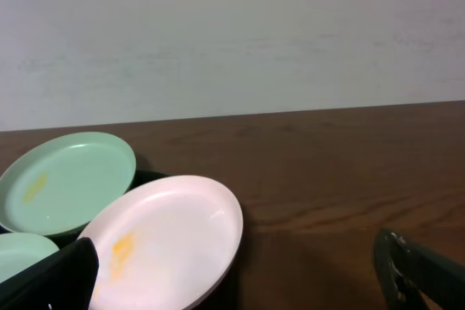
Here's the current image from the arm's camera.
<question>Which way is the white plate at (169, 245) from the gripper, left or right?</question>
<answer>left</answer>
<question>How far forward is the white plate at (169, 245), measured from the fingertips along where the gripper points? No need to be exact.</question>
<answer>roughly 16 cm</answer>
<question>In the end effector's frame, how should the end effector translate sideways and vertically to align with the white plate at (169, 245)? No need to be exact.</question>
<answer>left 6 cm and down 14 cm</answer>
